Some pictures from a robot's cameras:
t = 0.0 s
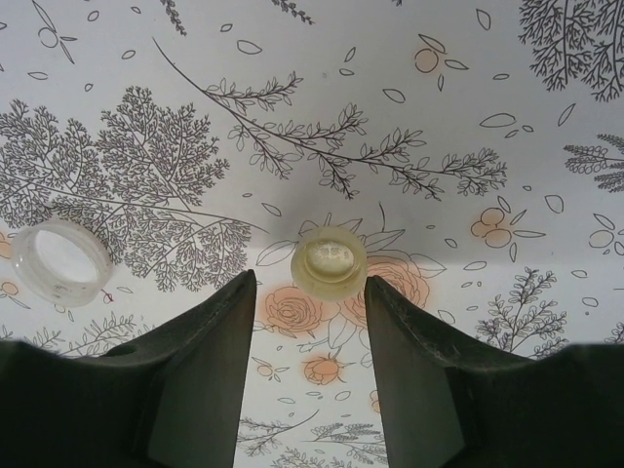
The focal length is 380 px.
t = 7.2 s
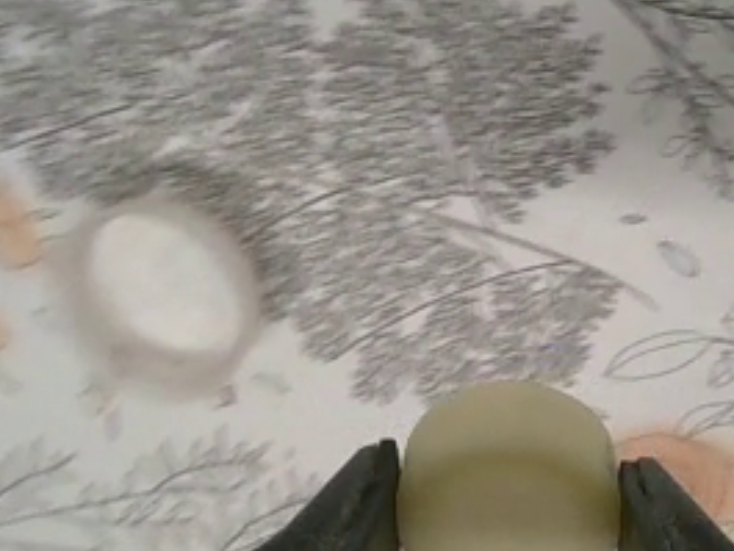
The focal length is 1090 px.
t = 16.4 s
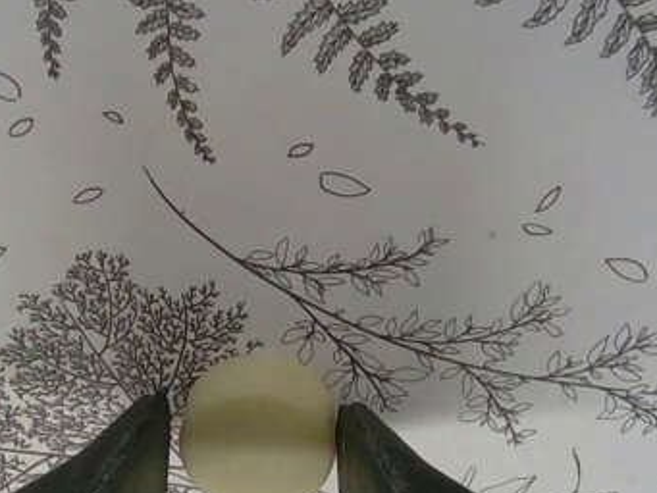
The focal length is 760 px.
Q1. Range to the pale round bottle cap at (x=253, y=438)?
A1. ~5.3 inches

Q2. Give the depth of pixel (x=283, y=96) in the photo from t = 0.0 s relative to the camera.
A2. ~5.3 inches

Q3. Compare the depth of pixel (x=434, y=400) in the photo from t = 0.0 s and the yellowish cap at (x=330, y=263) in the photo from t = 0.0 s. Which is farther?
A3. the yellowish cap at (x=330, y=263) in the photo from t = 0.0 s

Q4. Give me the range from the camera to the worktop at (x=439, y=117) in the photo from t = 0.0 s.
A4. ~5.1 inches

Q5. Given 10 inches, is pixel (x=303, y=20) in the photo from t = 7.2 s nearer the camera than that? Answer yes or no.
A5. yes

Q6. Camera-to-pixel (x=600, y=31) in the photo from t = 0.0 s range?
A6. ~4.5 inches

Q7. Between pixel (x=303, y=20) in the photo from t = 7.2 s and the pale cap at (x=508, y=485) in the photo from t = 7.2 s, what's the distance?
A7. ~3.9 inches

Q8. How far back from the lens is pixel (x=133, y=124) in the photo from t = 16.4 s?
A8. ~4.9 inches

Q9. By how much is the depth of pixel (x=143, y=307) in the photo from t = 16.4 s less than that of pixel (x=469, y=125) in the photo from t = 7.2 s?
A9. 2.3 inches

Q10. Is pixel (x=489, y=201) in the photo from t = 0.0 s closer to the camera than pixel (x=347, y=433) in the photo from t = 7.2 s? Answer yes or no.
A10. yes

